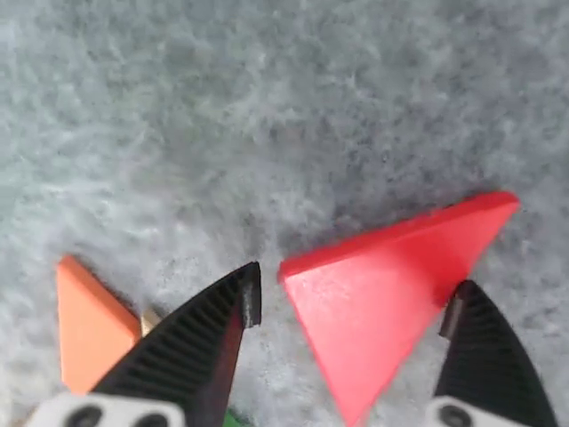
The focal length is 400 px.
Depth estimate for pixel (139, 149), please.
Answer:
The z-distance from the camera to pixel (139, 149) is 119 millimeters.
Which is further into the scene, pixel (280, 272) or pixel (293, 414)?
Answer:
Of the two, pixel (280, 272) and pixel (293, 414), the farther is pixel (293, 414).
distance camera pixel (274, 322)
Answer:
Measured from the camera, pixel (274, 322) is 140 millimeters away.
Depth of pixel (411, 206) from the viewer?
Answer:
Relative to the camera, pixel (411, 206) sits at a depth of 115 millimeters.
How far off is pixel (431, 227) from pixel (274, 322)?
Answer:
The 3D distance between pixel (274, 322) and pixel (431, 227) comes to 65 millimeters.
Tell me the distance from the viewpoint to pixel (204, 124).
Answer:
The distance between the lens and pixel (204, 124) is 113 millimeters.
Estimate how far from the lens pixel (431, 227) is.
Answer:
Looking through the camera, pixel (431, 227) is about 101 millimeters away.
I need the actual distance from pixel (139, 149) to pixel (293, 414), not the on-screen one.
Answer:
The 3D distance between pixel (139, 149) and pixel (293, 414) comes to 114 millimeters.
